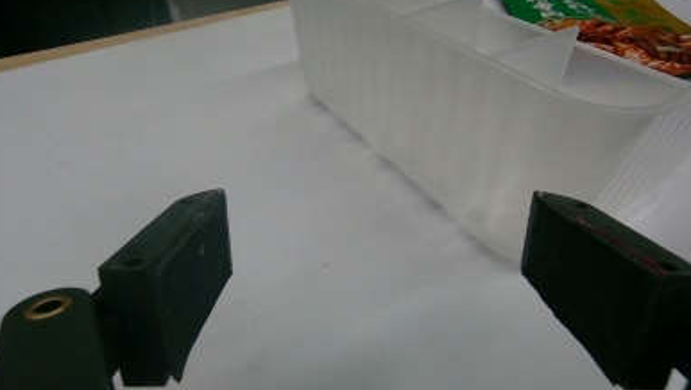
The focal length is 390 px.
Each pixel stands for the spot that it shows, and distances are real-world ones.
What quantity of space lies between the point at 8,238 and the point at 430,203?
0.228 meters

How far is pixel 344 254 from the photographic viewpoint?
19.6 centimetres

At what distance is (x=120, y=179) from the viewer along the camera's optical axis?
0.236 m

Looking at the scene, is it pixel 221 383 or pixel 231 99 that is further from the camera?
pixel 231 99

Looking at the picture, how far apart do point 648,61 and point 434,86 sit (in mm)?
264

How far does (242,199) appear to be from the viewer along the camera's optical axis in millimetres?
224

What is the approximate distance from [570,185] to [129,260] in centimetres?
14.5

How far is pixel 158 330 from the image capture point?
64 mm

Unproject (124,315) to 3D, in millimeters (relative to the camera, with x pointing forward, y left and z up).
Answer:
(64, 37, -20)

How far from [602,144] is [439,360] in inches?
3.95

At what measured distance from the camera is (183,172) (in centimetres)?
24.0

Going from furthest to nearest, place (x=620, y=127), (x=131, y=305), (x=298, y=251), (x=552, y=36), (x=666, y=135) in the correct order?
1. (x=552, y=36)
2. (x=298, y=251)
3. (x=666, y=135)
4. (x=620, y=127)
5. (x=131, y=305)

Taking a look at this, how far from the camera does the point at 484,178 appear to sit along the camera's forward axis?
17.5 centimetres

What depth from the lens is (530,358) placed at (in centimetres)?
15.8

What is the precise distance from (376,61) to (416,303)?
0.408 feet

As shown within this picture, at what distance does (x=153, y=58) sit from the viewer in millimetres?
357

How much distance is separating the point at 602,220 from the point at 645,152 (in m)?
0.085

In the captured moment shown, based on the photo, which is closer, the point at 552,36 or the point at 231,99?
the point at 552,36

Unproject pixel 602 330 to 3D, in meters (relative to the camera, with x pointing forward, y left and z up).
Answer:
(0.078, -0.052, -0.027)

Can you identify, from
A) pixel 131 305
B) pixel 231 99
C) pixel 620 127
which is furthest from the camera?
pixel 231 99

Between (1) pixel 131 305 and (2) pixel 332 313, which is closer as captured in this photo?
(1) pixel 131 305

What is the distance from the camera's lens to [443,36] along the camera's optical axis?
16.0 cm

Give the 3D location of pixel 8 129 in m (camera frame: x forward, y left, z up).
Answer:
(0.273, 0.243, 0.047)
